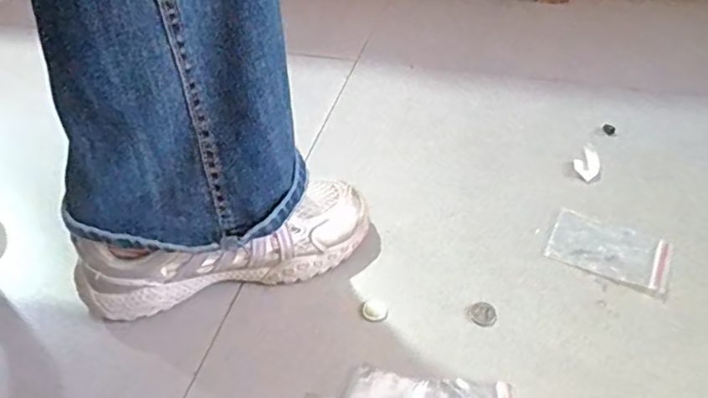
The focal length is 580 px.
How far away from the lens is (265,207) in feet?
1.312

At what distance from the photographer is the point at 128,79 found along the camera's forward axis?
332 mm

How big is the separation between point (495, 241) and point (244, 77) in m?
0.269

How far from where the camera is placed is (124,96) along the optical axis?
0.338 meters

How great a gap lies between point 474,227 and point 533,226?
5.2 cm

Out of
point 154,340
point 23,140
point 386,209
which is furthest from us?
point 23,140

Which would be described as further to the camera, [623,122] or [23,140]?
[23,140]

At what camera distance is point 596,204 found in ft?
1.720

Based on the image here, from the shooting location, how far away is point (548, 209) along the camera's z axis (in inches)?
20.67

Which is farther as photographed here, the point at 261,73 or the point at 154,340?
the point at 154,340

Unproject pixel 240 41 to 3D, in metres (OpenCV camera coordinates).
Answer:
(-0.067, -0.094, 0.343)

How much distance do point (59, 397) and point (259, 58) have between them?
0.989 feet

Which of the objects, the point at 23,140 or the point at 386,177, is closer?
the point at 386,177

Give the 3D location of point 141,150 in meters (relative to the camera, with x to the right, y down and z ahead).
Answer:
(-0.133, -0.031, 0.363)

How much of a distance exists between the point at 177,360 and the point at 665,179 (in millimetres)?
458

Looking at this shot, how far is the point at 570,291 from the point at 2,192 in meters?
0.653

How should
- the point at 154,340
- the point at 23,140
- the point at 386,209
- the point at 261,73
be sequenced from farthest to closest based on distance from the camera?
the point at 23,140 → the point at 386,209 → the point at 154,340 → the point at 261,73

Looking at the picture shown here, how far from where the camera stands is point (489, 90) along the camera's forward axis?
66.5 cm

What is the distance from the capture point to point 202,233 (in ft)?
1.350

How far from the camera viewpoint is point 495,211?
0.529 metres

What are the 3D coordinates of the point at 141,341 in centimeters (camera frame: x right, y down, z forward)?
(-17.2, 11.5, 46.7)

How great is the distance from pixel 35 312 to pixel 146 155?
22.3 centimetres

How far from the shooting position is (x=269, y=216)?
400 mm
